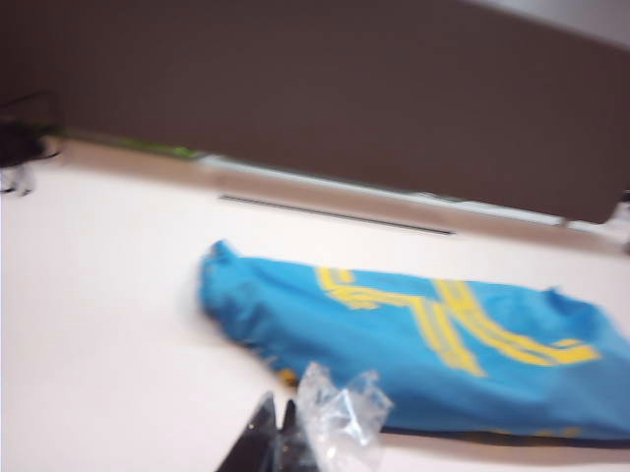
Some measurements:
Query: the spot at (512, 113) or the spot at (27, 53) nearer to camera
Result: The spot at (27, 53).
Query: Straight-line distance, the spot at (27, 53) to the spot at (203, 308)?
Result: 51.4 cm.
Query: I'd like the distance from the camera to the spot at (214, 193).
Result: 64.0 cm.
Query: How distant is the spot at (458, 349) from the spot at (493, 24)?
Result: 53.5 cm.
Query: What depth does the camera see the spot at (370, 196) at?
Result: 79.9 cm.
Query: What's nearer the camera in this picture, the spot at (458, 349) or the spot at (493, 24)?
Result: The spot at (458, 349).
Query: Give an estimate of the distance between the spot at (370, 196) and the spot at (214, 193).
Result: 28.9 cm.
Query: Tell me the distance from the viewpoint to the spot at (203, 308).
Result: 39.5 cm.
